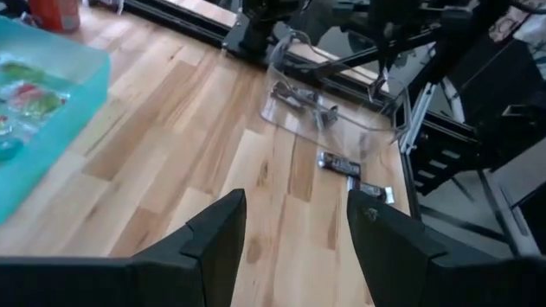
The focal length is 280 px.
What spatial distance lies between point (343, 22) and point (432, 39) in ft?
0.68

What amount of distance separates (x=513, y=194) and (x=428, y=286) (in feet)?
9.15

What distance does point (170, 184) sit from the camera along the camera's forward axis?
373 mm

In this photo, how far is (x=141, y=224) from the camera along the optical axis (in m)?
0.33

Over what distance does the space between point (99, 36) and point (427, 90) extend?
2.127 feet

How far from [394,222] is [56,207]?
1.198 feet

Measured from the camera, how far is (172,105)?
462mm

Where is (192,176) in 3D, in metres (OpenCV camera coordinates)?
(-0.112, 0.033, 0.391)

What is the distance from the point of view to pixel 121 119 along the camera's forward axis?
41.3cm

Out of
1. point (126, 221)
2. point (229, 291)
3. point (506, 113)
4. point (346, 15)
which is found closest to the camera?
point (229, 291)

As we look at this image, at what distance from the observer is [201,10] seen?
2.197 ft

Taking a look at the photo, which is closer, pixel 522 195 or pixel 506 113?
pixel 506 113

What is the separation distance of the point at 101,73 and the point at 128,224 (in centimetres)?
21.1

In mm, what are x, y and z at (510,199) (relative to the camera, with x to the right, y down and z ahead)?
(1840, 354, 2132)

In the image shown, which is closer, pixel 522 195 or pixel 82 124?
pixel 82 124

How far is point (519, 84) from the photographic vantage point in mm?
2174

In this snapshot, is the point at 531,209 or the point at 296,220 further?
the point at 531,209

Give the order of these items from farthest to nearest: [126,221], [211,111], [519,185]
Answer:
[519,185], [211,111], [126,221]

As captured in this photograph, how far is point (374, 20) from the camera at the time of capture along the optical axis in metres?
0.41

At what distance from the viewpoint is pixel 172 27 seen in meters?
0.59

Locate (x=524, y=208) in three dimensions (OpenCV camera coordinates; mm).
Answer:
(1794, 395, 1965)

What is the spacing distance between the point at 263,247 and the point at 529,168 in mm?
2686

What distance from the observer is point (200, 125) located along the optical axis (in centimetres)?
45.5
